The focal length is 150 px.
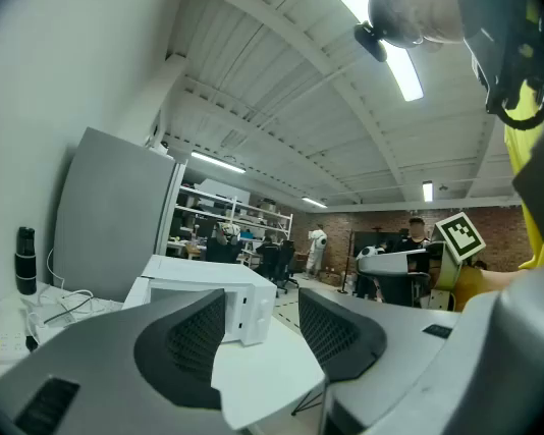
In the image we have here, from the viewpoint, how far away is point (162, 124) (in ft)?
4.640

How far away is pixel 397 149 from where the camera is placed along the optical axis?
200.5cm

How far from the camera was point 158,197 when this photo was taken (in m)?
0.642

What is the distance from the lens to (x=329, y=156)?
2800mm

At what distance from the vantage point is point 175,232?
2.579 metres

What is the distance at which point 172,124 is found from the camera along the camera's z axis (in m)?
2.330

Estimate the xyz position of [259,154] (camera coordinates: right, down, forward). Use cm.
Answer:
(-26.7, -135.6, 313.8)

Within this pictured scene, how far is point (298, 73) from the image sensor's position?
1277 mm

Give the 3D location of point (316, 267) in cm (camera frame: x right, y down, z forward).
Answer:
(142.4, 160.6, 475.8)

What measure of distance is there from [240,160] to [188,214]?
1767mm

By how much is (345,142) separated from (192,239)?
3.124 metres

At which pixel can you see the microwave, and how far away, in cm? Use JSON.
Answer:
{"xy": [206, 280], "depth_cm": 44.6}

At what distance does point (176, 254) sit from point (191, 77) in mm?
2726

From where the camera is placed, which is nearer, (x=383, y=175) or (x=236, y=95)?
(x=236, y=95)

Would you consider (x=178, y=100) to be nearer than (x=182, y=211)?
Yes

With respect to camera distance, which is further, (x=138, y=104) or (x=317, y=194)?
(x=317, y=194)

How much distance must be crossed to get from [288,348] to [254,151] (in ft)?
10.533

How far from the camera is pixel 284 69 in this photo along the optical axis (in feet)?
4.108
